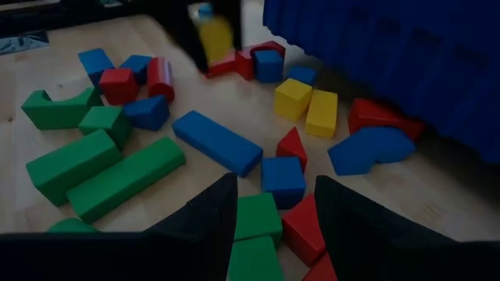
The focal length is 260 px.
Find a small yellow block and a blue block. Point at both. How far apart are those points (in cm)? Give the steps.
Small yellow block: pixel (294, 90), depth ≈ 26.6 cm
Blue block: pixel (237, 153), depth ≈ 22.4 cm
Offset across the image ≈ 8.5 cm
Depth offset = 26.6 − 22.4 = 4.2 cm
Distance = √(offset across the image² + depth offset²) = √(8.5² + 4.2²) = 9.5 cm
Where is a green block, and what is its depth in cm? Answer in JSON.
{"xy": [99, 194], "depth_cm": 19.2}
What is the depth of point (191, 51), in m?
0.174
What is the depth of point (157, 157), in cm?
21.8
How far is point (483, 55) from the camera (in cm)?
16.5
